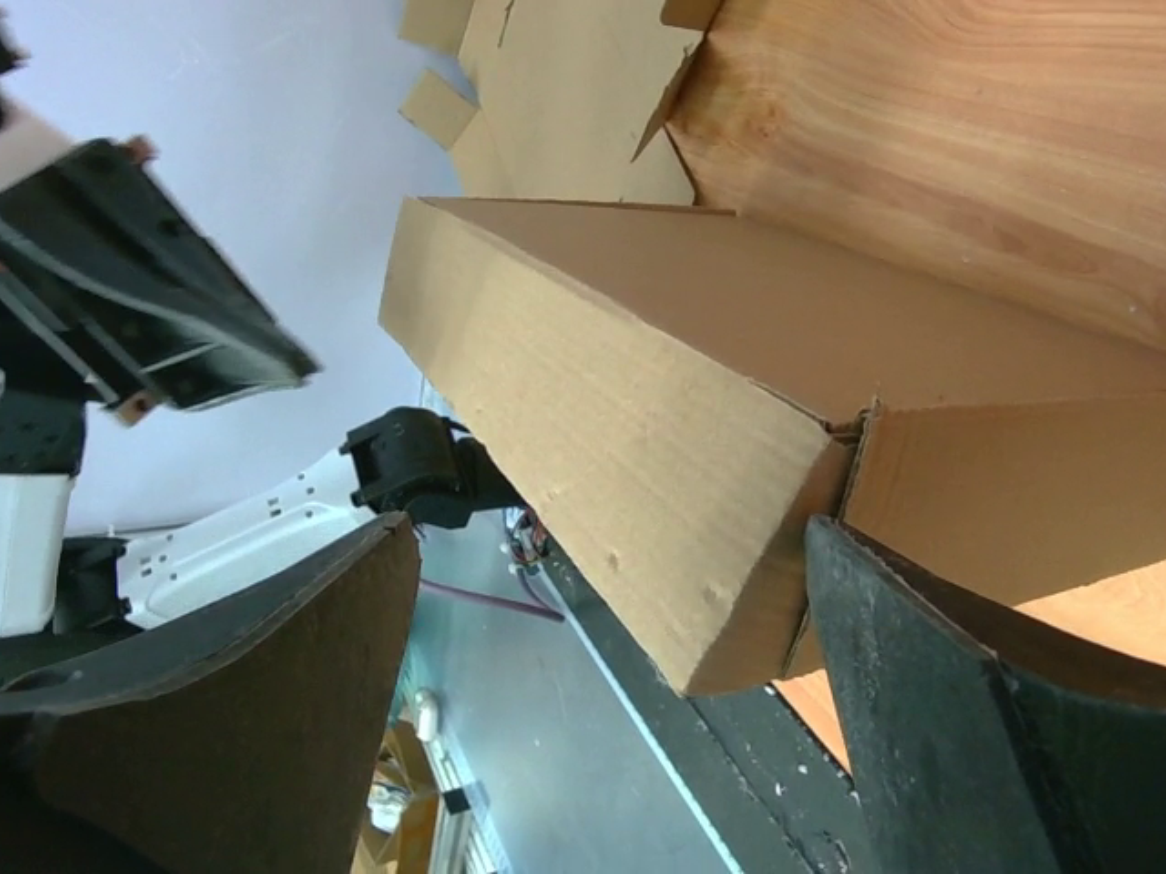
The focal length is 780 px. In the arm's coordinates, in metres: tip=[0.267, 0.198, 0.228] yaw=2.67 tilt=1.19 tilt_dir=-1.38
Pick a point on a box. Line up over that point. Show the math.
Box: at (716, 381)
Going straight down, the gripper lands at: (701, 514)
Gap right in the image ≈ -0.002 m
Gap up in the image ≈ 0.027 m
Image right, in the arm's axes = (cos(yaw), sin(yaw)) = (cos(2.67), sin(2.67)) = (-0.891, 0.454)
Image up, in the arm's axes = (-sin(yaw), cos(yaw)) = (-0.454, -0.891)
Move = gap right × image right + gap up × image up = -0.002 × (-0.891, 0.454) + 0.027 × (-0.454, -0.891) = (-0.010, -0.025) m
New position = tip + move = (0.267, 0.198) + (-0.010, -0.025) = (0.257, 0.173) m
Length of the move = √((-0.010)² + (-0.025)²) = 0.027 m
Lined up already (within 0.02 m)? 0.027 ≥ 0.02, so no
